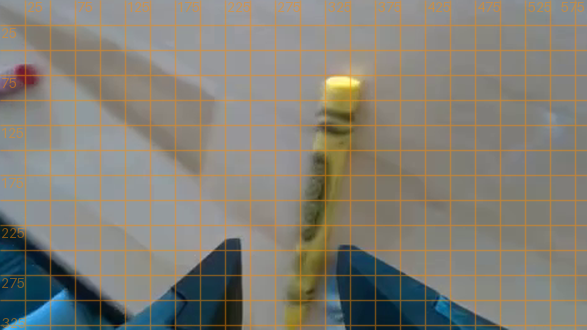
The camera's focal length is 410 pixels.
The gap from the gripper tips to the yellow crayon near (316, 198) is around 1.9 centimeters.
